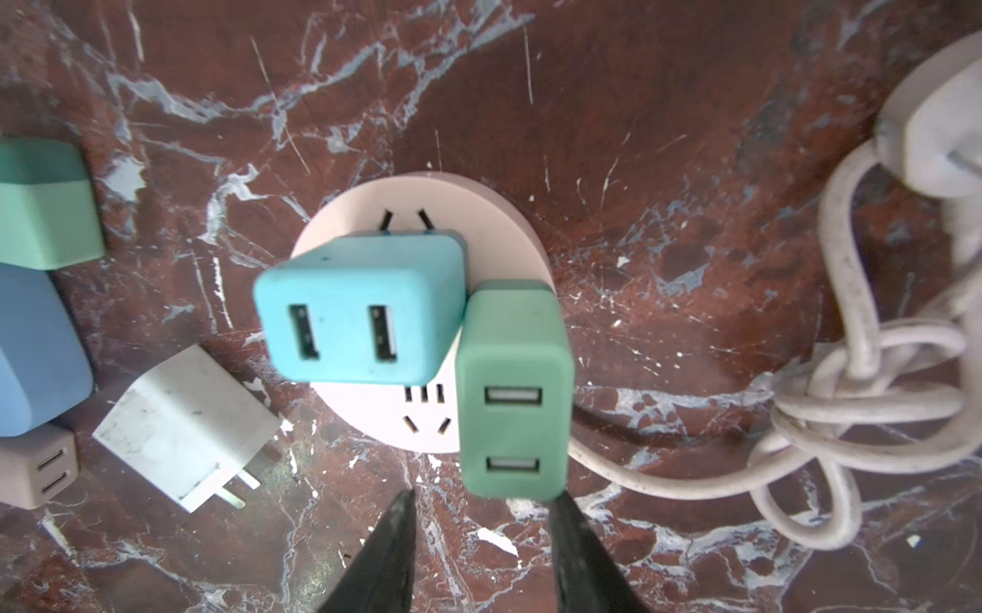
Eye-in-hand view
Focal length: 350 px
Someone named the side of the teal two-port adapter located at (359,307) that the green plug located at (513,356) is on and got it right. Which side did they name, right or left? right
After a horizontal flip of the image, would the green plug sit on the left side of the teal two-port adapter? yes
